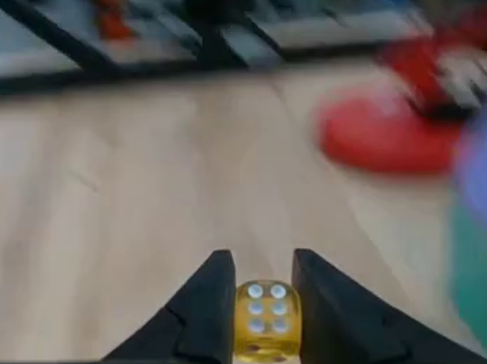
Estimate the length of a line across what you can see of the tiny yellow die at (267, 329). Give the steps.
Physical span ≈ 1.7 cm
Edge pixels: (266, 363), (270, 281)
Span in the image = sqrt((270 - 266)^2 + (363 - 281)^2) = 82 px
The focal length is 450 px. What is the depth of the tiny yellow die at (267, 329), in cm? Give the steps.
Depth = focal length * physical span / span in the image = 450 * 1.7 / 82 = 9.3 cm
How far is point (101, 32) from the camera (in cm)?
221.7
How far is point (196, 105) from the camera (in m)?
0.50
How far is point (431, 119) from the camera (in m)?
0.37
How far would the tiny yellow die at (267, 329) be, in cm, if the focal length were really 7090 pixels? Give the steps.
Depth = focal length * physical span / span in the image = 7090 * 1.7 / 82 = 147.0 cm
